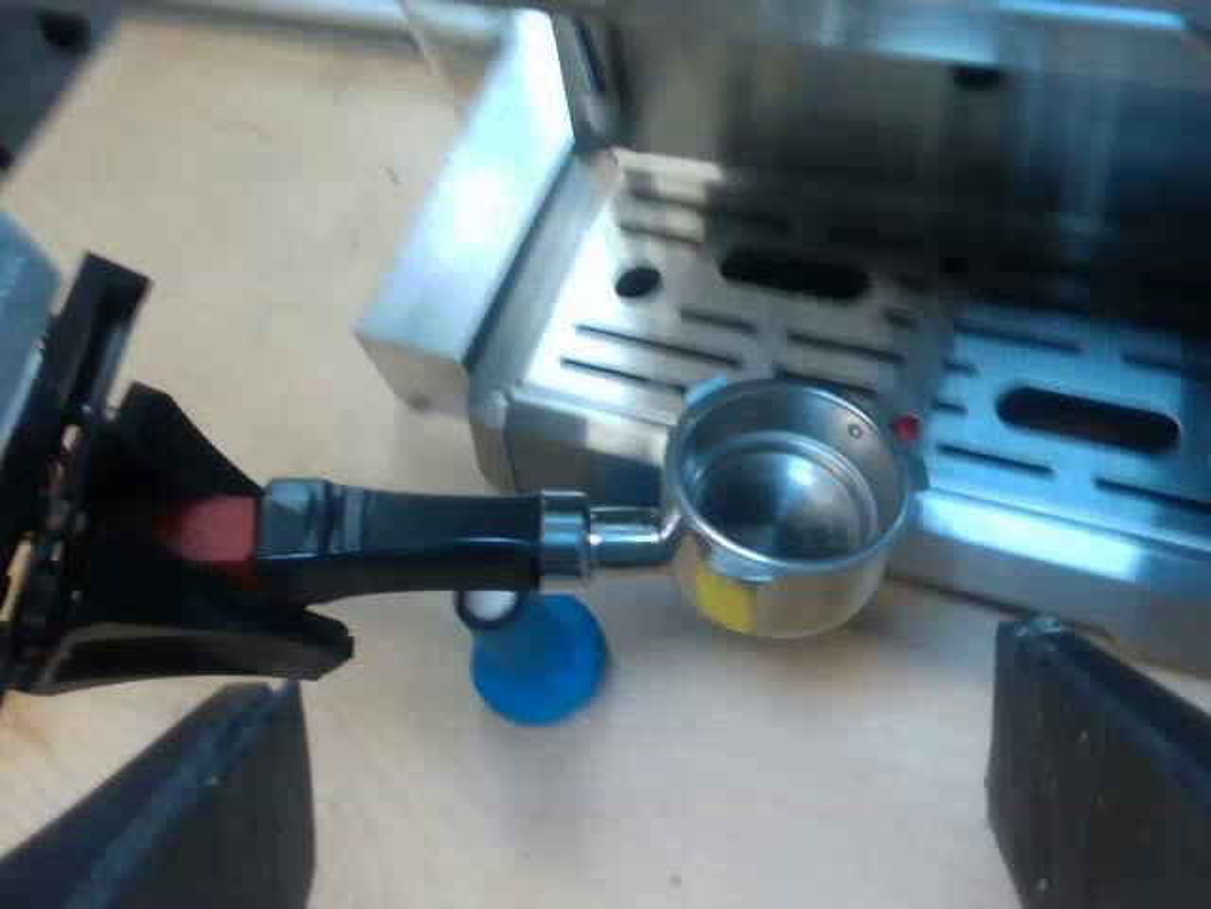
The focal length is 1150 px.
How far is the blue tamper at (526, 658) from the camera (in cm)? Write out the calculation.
Actual size ≈ 4.8 cm
Endpoints: (472, 658), (606, 658)
Size in the image = 606 − 472 = 134 px
Distance from the camera = focal length × actual size / size in the image = 1150 × 4.8 / 134 = 41.2 cm
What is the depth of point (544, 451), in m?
0.426
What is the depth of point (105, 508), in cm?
29.8
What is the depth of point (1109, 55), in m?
0.219
